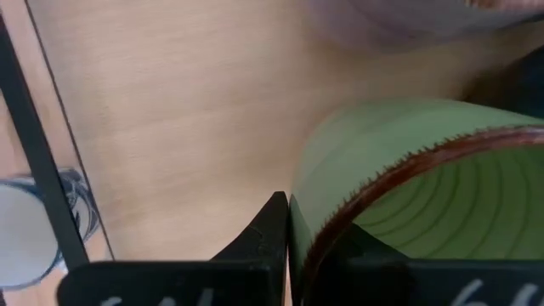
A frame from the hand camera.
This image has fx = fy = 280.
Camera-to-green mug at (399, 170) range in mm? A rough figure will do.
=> 62 mm from the camera.
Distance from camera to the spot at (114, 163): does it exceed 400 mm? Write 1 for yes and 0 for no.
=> 0
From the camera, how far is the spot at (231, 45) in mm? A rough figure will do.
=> 154 mm, roughly.
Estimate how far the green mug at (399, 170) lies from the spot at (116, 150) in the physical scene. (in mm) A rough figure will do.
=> roughly 150 mm
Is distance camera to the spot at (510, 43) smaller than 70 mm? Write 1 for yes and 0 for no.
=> 0
